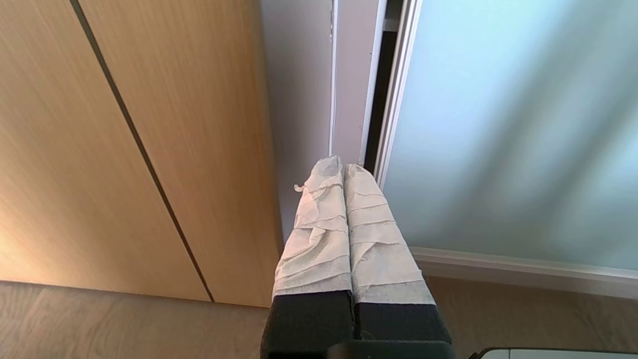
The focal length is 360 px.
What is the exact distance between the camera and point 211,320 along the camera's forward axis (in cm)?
73.8

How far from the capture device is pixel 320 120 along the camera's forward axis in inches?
21.13

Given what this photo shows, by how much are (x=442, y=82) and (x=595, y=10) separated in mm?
177

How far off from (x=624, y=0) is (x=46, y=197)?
787 millimetres

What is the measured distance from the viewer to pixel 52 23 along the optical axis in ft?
1.076

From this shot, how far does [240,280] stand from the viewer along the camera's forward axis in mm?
674

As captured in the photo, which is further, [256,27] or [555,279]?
[555,279]

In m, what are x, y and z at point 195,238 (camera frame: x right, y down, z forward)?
(-0.200, 0.095, 0.580)

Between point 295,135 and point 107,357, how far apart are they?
1.887 feet

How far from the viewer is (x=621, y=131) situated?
0.545 meters

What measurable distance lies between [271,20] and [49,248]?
58.0 centimetres

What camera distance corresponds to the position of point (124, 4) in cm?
31.2

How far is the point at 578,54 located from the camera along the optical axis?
465 mm

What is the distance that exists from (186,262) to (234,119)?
0.355 m

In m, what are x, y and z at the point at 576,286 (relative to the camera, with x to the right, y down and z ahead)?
(0.557, 0.231, 0.800)

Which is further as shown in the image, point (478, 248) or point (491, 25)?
point (478, 248)

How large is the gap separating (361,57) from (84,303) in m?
0.753

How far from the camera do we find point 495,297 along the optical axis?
2.559 feet

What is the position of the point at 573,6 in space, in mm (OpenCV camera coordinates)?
(288, -196, 426)

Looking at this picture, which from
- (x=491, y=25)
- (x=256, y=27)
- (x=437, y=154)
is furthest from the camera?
(x=437, y=154)

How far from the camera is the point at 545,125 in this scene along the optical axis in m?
0.548

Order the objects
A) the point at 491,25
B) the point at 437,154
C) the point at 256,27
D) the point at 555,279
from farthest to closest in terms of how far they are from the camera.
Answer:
the point at 555,279, the point at 437,154, the point at 491,25, the point at 256,27
